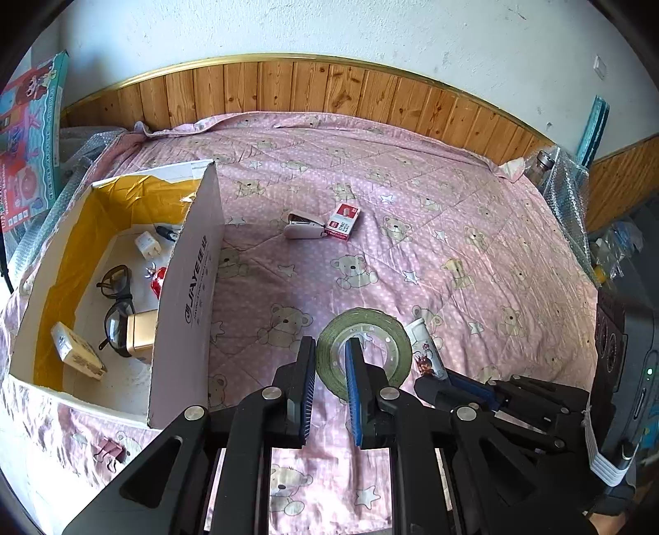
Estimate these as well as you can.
The spot at pixel x=347, y=142 has a depth from the camera of 60.6 cm.
Measured point to point, the spot at pixel x=213, y=166 and the spot at pixel x=414, y=318 are 32.7 cm apart.
The image puts the spot at pixel x=414, y=318 at a depth of 31.1 cm.
Of the two, the spot at pixel x=490, y=349 and the spot at pixel x=316, y=353, the one nearest the camera is the spot at pixel x=316, y=353.
The camera sees the spot at pixel x=226, y=339 at a depth of 27.1 cm.
The z-distance from the camera to the spot at pixel x=538, y=228 is 53.4 cm.
From where the picture was taken, the spot at pixel x=213, y=166 is about 28.2 cm away.
